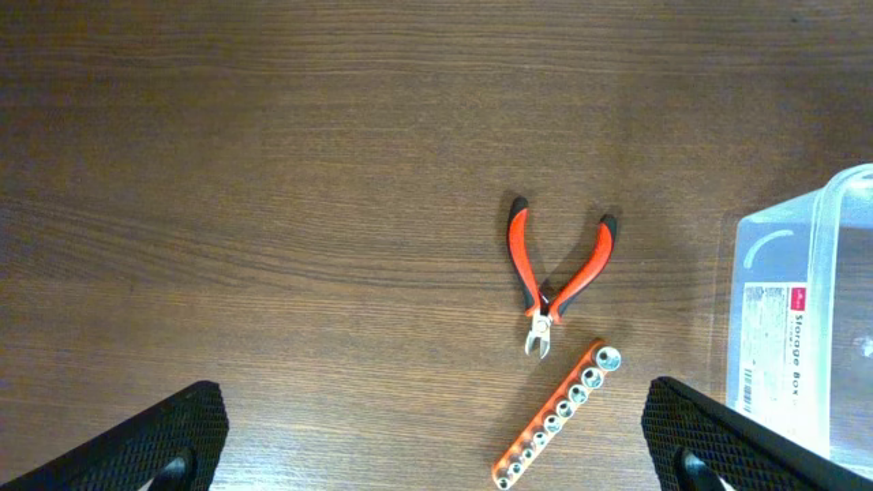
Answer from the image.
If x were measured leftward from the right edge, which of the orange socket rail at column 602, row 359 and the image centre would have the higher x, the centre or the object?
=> the centre
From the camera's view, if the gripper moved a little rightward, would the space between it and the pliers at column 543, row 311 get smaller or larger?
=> smaller
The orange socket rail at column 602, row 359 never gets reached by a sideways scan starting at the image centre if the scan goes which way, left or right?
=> left
